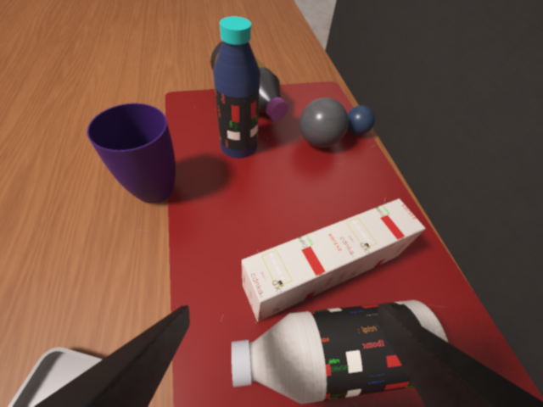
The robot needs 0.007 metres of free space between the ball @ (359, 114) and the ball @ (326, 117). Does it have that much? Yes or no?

Yes

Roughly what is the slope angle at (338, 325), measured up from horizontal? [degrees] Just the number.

26

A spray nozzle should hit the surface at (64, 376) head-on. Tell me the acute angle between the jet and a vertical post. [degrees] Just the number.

0

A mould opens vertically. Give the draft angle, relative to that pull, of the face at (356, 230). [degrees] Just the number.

90

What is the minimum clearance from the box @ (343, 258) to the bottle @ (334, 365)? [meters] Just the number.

0.011

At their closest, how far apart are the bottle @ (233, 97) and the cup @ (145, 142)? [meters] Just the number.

0.068

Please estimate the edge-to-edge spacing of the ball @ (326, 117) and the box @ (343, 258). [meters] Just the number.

0.125

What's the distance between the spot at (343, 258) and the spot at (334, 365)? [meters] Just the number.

0.080

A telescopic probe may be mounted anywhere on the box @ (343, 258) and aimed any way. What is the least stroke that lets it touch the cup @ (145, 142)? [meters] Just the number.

0.129

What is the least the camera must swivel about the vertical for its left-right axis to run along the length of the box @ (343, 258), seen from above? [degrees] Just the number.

25

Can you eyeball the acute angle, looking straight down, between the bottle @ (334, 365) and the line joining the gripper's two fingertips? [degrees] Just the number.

7

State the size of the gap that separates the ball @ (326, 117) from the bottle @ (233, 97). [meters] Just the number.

0.058

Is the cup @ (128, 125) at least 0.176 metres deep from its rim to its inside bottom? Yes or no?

No

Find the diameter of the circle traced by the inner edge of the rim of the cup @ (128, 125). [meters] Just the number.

0.067

